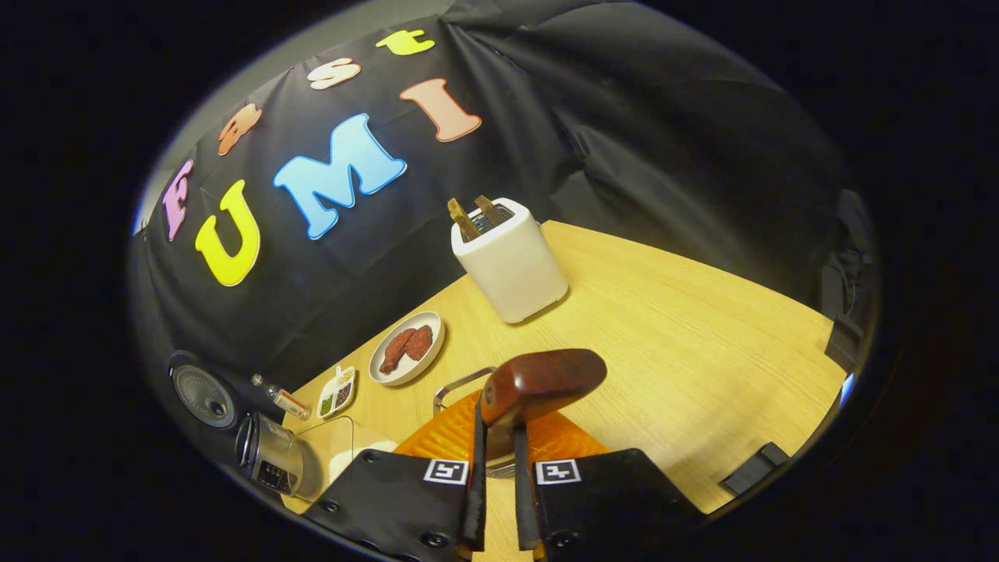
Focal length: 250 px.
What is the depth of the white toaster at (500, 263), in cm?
34.3
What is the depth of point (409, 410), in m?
0.339
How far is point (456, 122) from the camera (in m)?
0.637
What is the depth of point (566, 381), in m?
0.070
